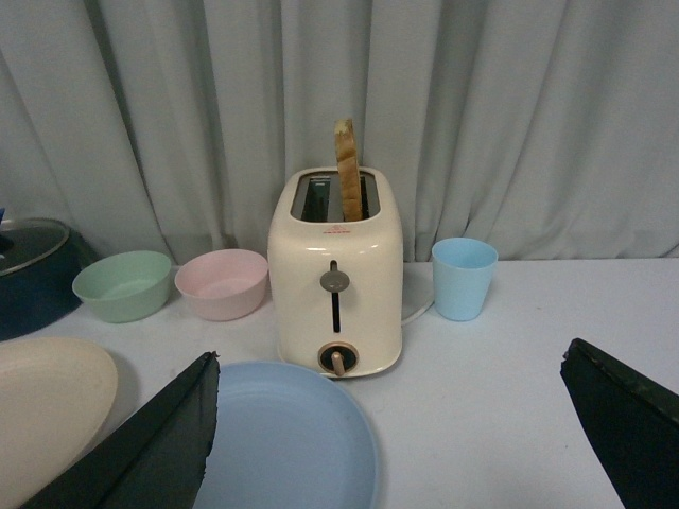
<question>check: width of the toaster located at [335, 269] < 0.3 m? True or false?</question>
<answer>true</answer>
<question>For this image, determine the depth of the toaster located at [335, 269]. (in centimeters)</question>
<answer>I'd say 36.4 cm.</answer>
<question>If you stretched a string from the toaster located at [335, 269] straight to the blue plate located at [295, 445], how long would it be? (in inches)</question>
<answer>They're about 6.3 in apart.</answer>
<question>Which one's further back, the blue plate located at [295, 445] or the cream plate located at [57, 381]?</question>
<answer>The cream plate is further away.</answer>
